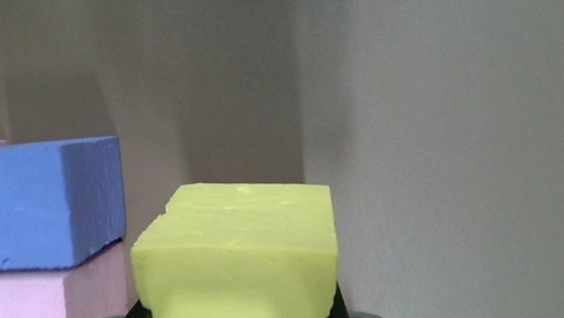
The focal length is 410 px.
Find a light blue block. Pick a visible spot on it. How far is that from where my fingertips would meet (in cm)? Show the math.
Where the fingertips would meet: pixel (245, 287), depth ≈ 16.4 cm
Light blue block: pixel (40, 205), depth ≈ 19.4 cm
Forward = object depth − fingertip depth = 19.4 − 16.4 = 3.0 cm
Right of the fingertips ≈ -10.0 cm
Down from the fingertips ≈ -2.8 cm
Straight-line distance = √(forward² + right² + down²) = √(3.0² + (-10.0)² + (-2.8)²) = 10.8 cm
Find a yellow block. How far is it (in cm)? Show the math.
Location: (235, 268)
Opposite edges: (137, 287), (334, 287)
Size in the image = 334 − 137 = 197 px
Actual size ≈ 5.9 cm
Depth = focal length × actual size ÷ size in the image = 410 × 5.9 ÷ 197 = 12.3 cm
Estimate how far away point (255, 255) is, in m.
0.117
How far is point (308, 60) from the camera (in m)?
0.237
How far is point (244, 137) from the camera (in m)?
0.242
